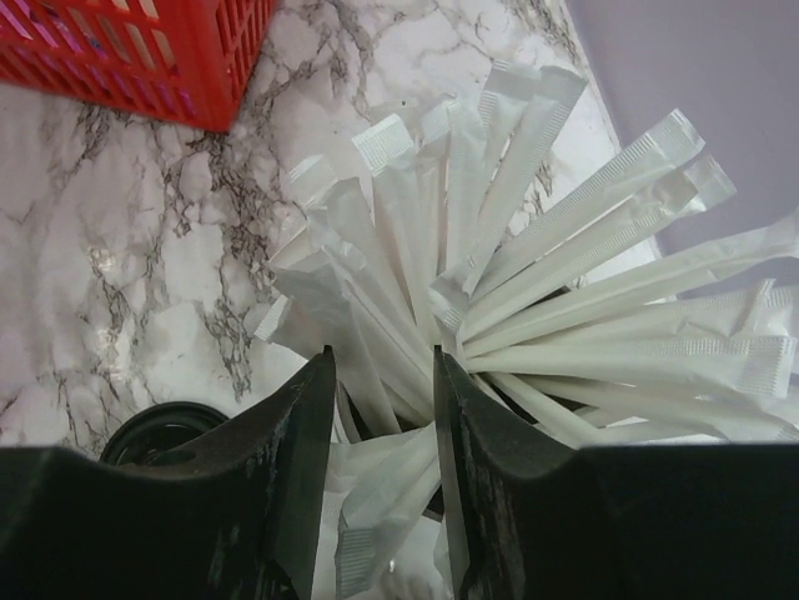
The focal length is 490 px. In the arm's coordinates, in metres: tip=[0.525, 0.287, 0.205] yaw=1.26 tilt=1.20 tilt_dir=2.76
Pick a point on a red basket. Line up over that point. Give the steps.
Red basket: pixel (162, 59)
Going straight down, the gripper lands at: (380, 371)
Offset right in the image ≈ -0.119 m
Offset up in the image ≈ 0.199 m
Image right, in the arm's axes = (cos(yaw), sin(yaw)) = (cos(1.26), sin(1.26)) = (0.306, 0.952)
Image up, in the arm's axes = (-sin(yaw), cos(yaw)) = (-0.952, 0.306)
Move = offset right × image right + offset up × image up = -0.119 × (0.306, 0.952) + 0.199 × (-0.952, 0.306) = (-0.226, -0.052) m
New position = tip + move = (0.525, 0.287) + (-0.226, -0.052) = (0.299, 0.235) m
Distance to move = √((-0.226)² + (-0.052)²) = 0.232 m
Already lined up (within 0.02 m)? 0.232 ≥ 0.02, so no
